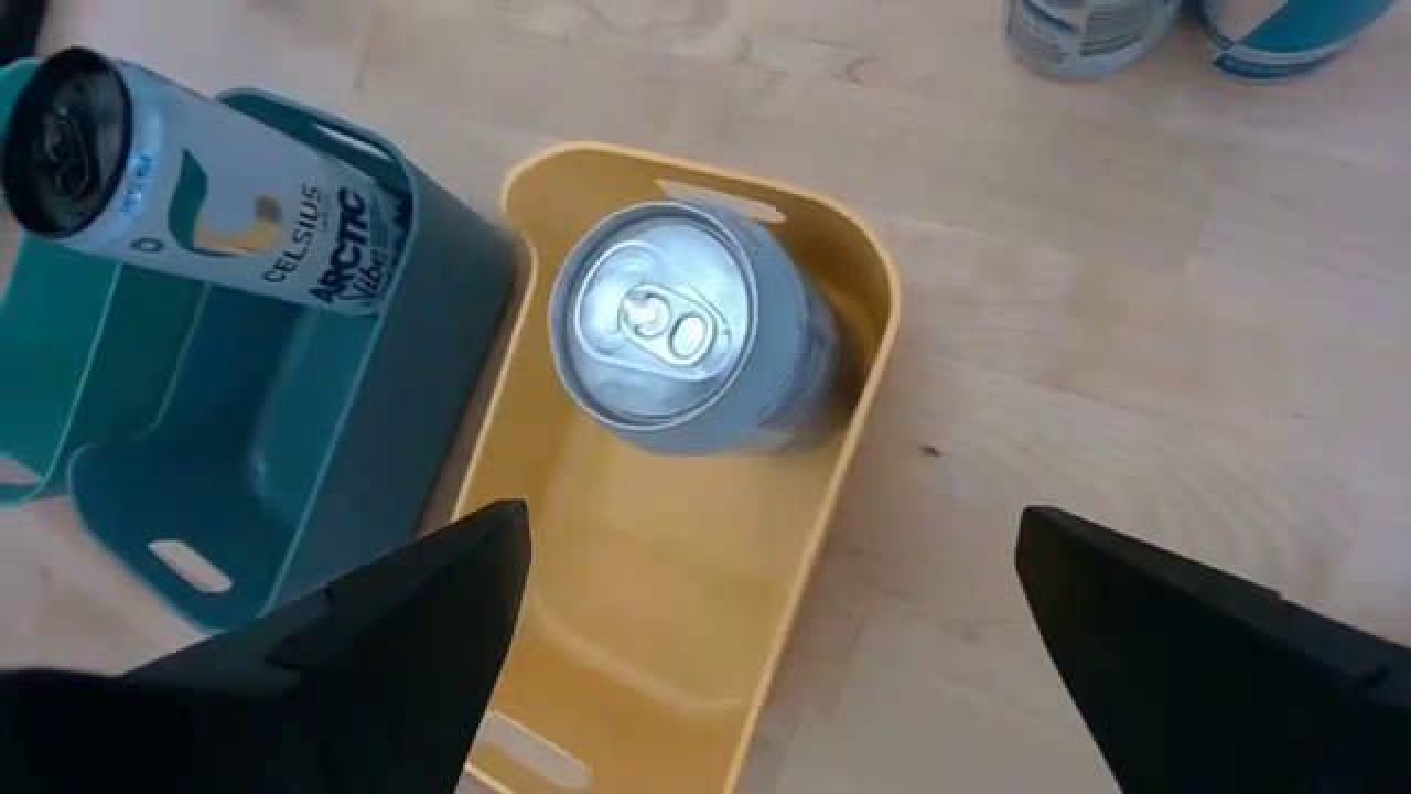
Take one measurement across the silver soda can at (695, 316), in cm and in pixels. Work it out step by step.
True size ≈ 6.0 cm
Edges: (695, 201), (695, 453)
Apparent size = 453 - 201 = 252 px
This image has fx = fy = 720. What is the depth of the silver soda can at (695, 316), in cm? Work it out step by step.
Distance from the camera = focal length * true size / apparent size = 720 * 6.0 / 252 = 17.1 cm
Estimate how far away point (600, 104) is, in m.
0.326
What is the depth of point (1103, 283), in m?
0.248
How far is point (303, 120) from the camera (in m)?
0.287
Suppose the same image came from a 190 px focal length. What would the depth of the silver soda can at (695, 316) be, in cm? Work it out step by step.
Distance from the camera = focal length * true size / apparent size = 190 * 6.0 / 252 = 4.5 cm
